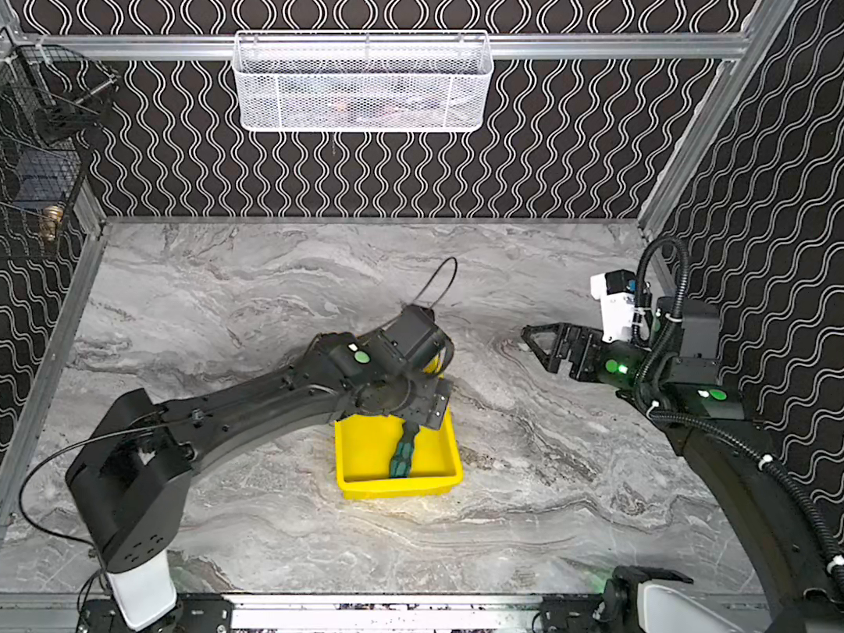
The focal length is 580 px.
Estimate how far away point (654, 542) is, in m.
0.838
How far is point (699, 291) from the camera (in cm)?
109.8
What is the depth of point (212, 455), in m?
0.478
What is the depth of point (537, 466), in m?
0.903
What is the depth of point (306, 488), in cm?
88.3
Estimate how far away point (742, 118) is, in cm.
99.8
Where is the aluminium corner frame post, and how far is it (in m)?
(731, 79), 0.976 m
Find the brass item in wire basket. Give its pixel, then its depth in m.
(51, 214), 0.829 m
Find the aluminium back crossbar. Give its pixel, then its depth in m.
(25, 44), 0.928 m
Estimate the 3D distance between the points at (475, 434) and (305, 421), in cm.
46.1
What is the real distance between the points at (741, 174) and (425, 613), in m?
0.869
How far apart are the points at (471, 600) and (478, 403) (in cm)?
29.5
